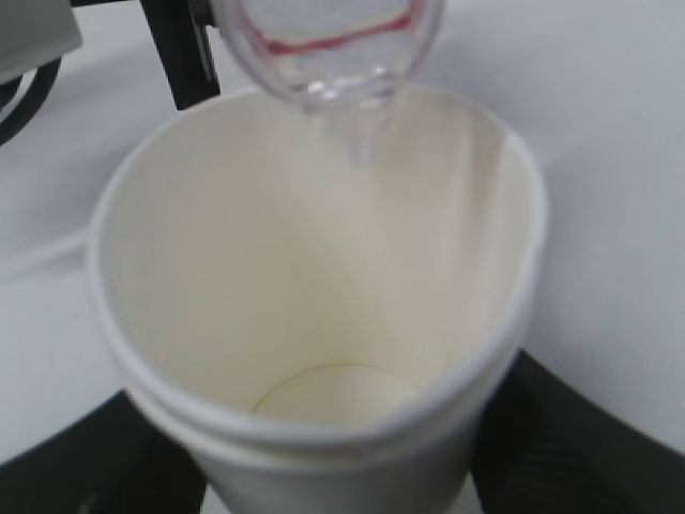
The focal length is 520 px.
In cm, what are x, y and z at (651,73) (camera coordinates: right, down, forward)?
(15.7, -8.4, 27.1)

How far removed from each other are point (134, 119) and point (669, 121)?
0.960 feet

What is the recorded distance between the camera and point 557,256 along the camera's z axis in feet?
0.651

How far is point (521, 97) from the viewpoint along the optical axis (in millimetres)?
276

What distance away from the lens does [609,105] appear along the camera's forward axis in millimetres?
259

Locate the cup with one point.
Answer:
[322,301]

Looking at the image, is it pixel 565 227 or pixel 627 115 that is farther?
pixel 627 115

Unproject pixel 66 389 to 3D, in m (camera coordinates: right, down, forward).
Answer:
(-0.102, 0.055, 0.194)

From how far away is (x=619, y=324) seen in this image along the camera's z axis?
0.174 meters

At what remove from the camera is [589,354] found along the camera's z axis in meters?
0.168

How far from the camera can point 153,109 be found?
13.06 inches

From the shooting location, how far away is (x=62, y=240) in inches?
10.02

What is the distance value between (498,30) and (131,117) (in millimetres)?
237

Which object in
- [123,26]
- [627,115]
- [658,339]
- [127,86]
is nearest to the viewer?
[658,339]

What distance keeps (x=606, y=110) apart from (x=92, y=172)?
0.885ft

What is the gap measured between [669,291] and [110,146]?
11.36 inches

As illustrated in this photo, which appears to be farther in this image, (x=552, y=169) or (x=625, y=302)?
(x=552, y=169)

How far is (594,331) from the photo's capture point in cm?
17.4
